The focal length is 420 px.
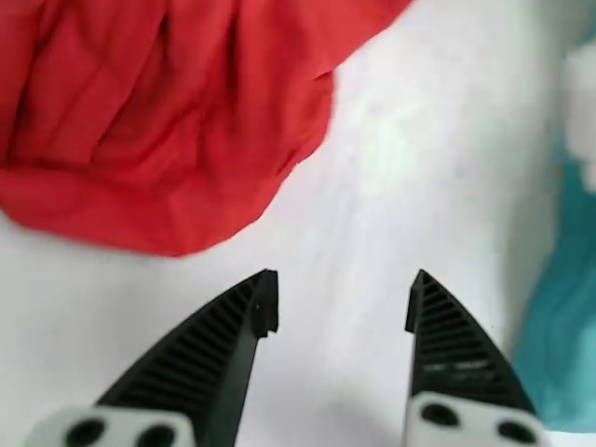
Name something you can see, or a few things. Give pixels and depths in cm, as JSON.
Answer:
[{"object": "rumpled red cloth shirt", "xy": [159, 122], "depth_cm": 20.0}]

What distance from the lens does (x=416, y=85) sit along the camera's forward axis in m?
0.200

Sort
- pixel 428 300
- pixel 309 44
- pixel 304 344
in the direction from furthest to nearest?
pixel 304 344 > pixel 309 44 > pixel 428 300

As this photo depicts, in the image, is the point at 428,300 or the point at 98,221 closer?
the point at 428,300

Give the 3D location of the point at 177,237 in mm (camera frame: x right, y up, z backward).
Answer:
(-56, -7, -196)

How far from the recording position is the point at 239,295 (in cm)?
11.7

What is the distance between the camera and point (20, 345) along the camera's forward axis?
243 millimetres

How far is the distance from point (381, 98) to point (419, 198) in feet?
0.172

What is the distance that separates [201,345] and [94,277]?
16.0 cm

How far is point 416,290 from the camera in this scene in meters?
0.119

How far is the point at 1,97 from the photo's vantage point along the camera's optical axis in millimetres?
179

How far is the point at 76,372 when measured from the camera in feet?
0.794

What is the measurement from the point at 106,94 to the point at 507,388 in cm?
18.8

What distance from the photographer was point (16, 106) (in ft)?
0.604

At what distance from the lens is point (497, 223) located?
207 mm

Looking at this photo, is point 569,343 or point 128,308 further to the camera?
point 128,308

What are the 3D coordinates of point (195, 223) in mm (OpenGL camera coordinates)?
(-48, 0, -196)

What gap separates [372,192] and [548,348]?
109 millimetres
